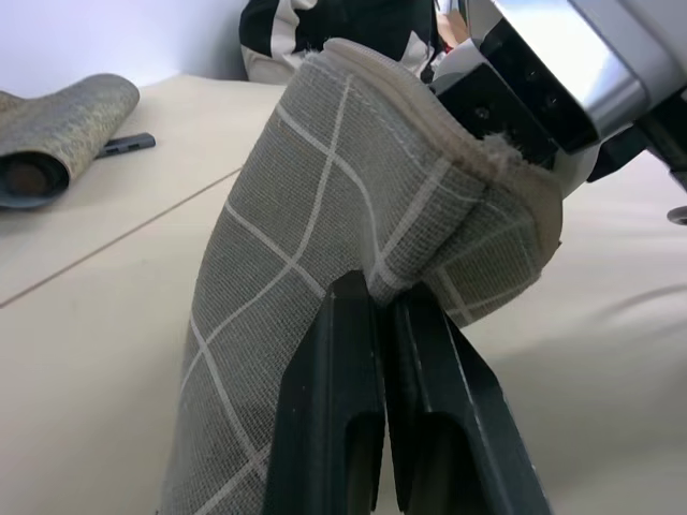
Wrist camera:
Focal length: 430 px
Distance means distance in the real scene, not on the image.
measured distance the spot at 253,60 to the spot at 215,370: 687 mm
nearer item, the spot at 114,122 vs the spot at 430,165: The spot at 430,165
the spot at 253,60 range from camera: 689 mm
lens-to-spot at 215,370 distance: 108 mm
